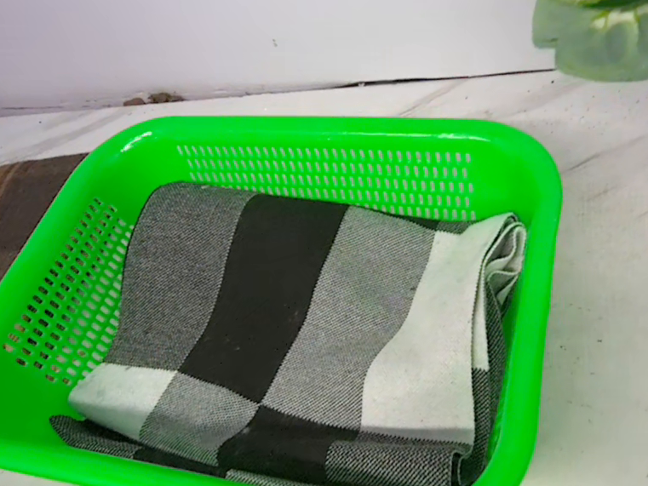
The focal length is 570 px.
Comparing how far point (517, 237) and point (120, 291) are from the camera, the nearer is point (517, 237).
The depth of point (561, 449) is 0.339 meters.
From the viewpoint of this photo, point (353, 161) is 0.445 meters away.
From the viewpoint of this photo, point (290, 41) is 0.598 meters away.
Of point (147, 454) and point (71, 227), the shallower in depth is point (147, 454).
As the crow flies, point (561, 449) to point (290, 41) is 0.439 meters.
